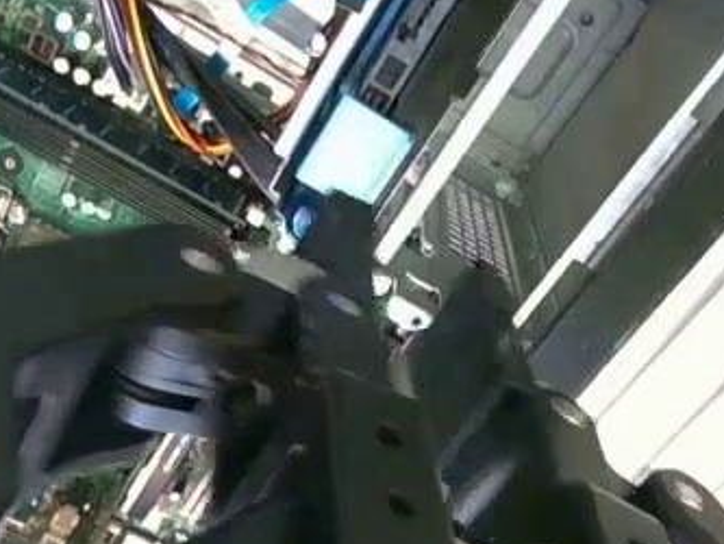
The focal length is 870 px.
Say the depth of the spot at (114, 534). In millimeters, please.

400 millimeters

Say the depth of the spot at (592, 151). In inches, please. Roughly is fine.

13 inches

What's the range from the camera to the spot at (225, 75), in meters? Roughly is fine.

0.32 meters

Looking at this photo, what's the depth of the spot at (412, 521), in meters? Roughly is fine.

0.08 meters

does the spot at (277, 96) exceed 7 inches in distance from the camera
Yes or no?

yes

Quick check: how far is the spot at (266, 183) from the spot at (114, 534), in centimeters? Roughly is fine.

20 centimeters

